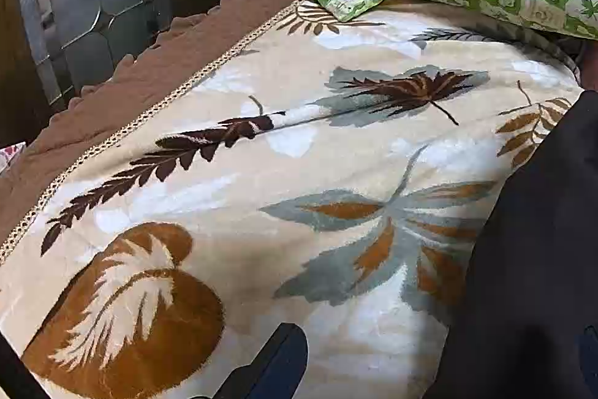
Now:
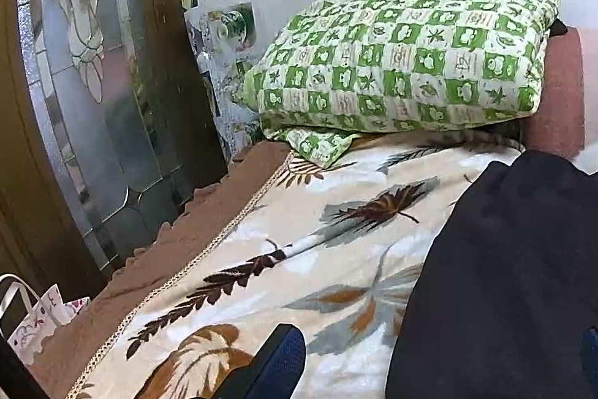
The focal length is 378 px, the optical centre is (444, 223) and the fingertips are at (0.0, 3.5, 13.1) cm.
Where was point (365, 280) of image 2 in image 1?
[383, 191]
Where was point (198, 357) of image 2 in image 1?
[130, 278]
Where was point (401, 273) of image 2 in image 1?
[431, 190]
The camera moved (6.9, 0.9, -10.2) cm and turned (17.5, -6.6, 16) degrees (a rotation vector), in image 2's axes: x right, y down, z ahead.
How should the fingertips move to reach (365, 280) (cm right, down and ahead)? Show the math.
In image 1: (383, 191)
Lens distortion: small
Corrected for the turn = (383, 191) rotated by (-17.5, 6.6, -16) degrees = (436, 319)
Disparity in x = 436 - 365 = 71 px
Pixels from centre = 436 - 444 = -8 px
Depth = (focal length * move right - pixels from centre * move ahead) / disparity = (378 * 6.9 - (-8) * (-10.2)) / 71 = (2608.2 - 81.6) / 71 = 2526.6 / 71 = 35.6 cm
Right of the camera ≈ -7.6 cm
Down from the camera ≈ 5.5 cm
Offset = (right, down, depth) - fingertips = (-7.6, 5.5, 35.6) - (0.0, 3.5, 13.1) = (-7.6, 2.0, 22.5) cm
Would the fingertips close on that exact spot? no
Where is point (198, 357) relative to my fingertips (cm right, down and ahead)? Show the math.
In image 1: (130, 278)
Lens distortion: large, but it mostly cancels out here
Corrected for the turn = (130, 278) rotated by (-17.5, 6.6, -16) degrees = (207, 480)
Disparity in y = 480 - 357 = 123 px
Pixels from centre = 480 - 223 = 257 px
Depth = (focal length * move down - pixels from centre * move ahead) / disparity = (378 * 0.9 - 257 * (-10.2)) / 123 = (340.2 - (-2621.4)) / 123 = 2961.6 / 123 = 24.1 cm
Right of the camera ≈ -19.6 cm
Down from the camera ≈ 10.6 cm
Offset = (right, down, depth) - fingertips = (-19.6, 10.6, 24.1) - (0.0, 3.5, 13.1) = (-19.6, 7.1, 11.0) cm
Would the fingertips close on that exact spot? no
